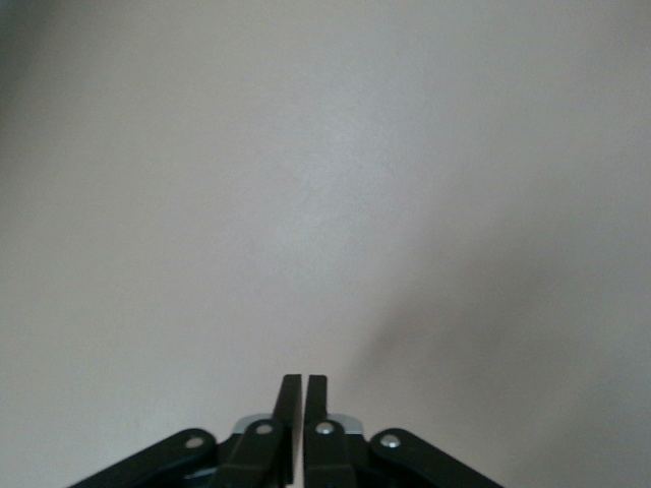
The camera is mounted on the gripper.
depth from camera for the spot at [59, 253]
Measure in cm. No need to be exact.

The depth is 33 cm.

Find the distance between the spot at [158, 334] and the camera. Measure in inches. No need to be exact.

About 12 in from the camera.

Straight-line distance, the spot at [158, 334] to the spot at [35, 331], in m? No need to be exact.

Best guess: 0.11 m.

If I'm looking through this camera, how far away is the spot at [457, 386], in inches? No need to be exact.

I'd estimate 11 in.

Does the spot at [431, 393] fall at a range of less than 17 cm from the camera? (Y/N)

N

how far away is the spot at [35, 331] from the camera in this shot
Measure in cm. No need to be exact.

Depth: 33 cm.

